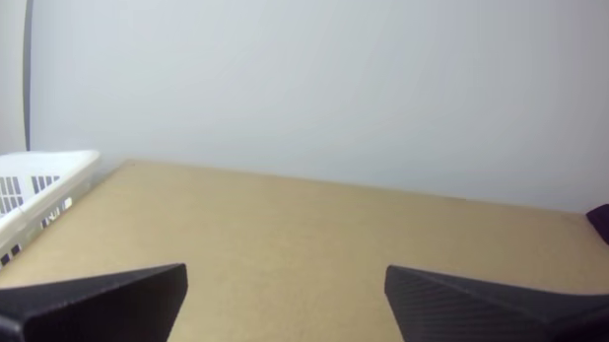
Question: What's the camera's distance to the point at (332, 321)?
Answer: 264 mm

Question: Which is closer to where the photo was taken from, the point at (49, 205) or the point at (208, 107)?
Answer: The point at (49, 205)

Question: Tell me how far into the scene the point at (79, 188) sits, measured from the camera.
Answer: 401 mm

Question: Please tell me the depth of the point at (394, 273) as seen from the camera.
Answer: 103 mm

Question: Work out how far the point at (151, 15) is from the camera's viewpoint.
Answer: 584 mm

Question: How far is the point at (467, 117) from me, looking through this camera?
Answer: 661 mm

